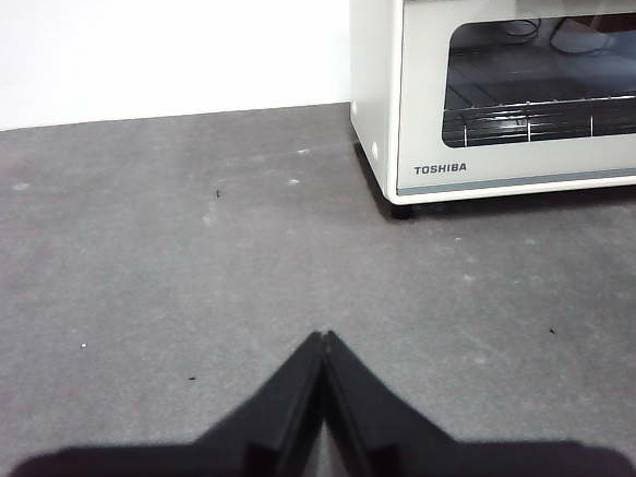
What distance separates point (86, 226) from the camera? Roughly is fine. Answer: 441 millimeters.
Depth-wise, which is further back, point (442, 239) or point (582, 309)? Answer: Point (442, 239).
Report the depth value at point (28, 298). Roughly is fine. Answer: 354 millimeters.
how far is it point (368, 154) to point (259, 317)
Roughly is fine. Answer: 205 millimeters.
